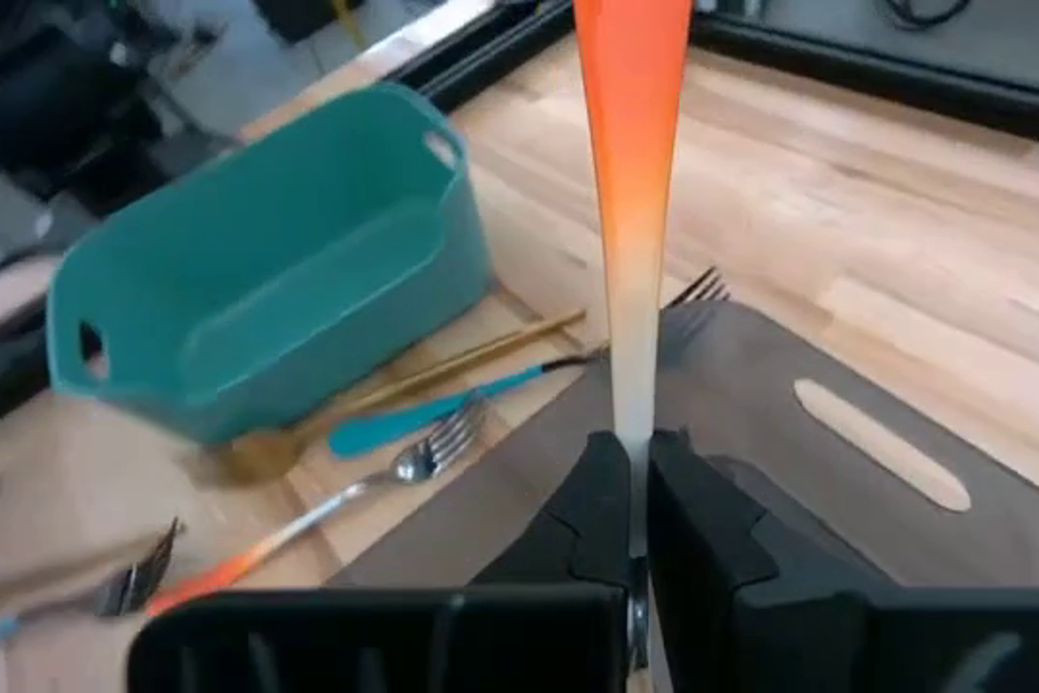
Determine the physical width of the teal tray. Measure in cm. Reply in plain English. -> The real-world width of the teal tray is close to 18.8 cm.
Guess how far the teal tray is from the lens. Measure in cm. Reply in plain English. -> The estimated depth of the teal tray from the camera is 38.8 cm.
